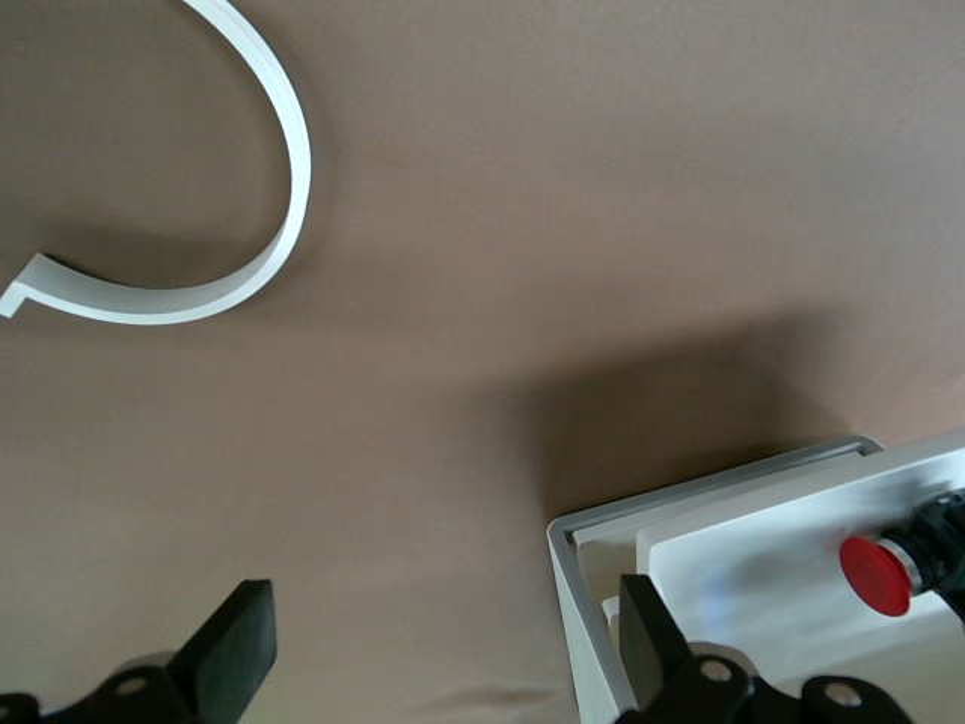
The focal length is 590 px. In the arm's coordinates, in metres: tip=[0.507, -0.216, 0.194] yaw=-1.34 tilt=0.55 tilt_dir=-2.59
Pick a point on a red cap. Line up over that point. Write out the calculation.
Red cap: at (876, 573)
Where the gripper would land: (397, 280)
Error right in the image ~ 0.233 m
Error up in the image ~ -0.130 m
Image right, in the arm's axes = (cos(yaw), sin(yaw)) = (cos(-1.34), sin(-1.34)) = (0.229, -0.973)
Image up, in the arm's axes = (-sin(yaw), cos(yaw)) = (0.973, 0.229)
Move = error right * image right + error up * image up = 0.233 * (0.229, -0.973) + (-0.130) * (0.973, 0.229) = (-0.073, -0.256) m
New position = tip + move = (0.507, -0.216) + (-0.073, -0.256) = (0.434, -0.472) m
Length of the move = sqrt((-0.073)**2 + (-0.256)**2) = 0.266 m
Lined up before the move (within 0.02 m)? 0.266 >= 0.02, so no
